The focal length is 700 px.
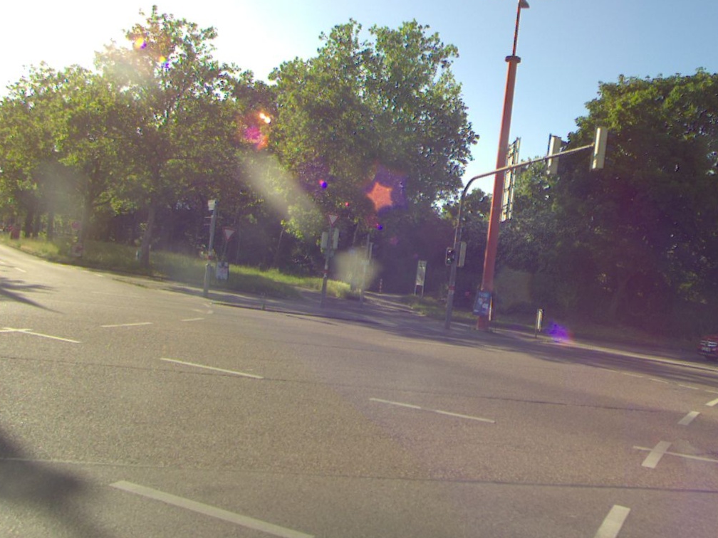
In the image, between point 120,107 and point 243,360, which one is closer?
point 243,360

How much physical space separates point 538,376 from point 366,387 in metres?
4.88

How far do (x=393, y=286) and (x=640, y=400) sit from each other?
36415 mm

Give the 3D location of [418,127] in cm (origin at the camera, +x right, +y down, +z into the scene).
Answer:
(389, -876, 4505)

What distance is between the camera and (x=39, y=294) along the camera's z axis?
17874mm

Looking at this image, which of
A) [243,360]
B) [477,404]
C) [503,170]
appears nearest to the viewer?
[477,404]

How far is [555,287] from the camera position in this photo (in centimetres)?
3564

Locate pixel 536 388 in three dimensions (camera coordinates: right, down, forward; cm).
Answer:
(270, 175, 1040)

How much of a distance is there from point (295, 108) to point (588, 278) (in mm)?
20149

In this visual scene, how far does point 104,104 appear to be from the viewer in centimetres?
4136

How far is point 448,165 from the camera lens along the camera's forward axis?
47040 mm

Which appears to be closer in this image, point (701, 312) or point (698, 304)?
point (701, 312)

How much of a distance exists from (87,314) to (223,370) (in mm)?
6526

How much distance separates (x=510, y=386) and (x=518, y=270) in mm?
29223

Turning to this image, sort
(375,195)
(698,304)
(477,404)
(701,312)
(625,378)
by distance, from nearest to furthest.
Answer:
(477,404) → (625,378) → (701,312) → (698,304) → (375,195)

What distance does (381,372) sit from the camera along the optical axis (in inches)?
408

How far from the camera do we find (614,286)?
119ft

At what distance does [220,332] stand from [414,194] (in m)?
35.6

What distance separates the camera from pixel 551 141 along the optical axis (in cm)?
2104

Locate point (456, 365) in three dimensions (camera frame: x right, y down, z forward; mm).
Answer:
(1797, 1703, 12709)

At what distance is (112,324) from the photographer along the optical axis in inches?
500

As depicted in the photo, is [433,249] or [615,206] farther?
[433,249]

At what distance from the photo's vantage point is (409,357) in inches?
514
